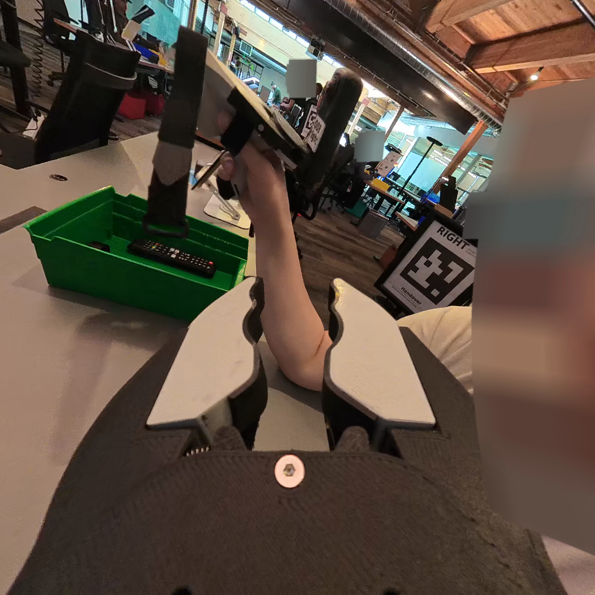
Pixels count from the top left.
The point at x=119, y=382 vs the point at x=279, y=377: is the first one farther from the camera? Nope
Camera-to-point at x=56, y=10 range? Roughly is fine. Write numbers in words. One hundred fourteen inches
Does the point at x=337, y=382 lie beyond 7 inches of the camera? Nope
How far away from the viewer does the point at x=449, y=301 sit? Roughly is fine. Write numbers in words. Thirty inches
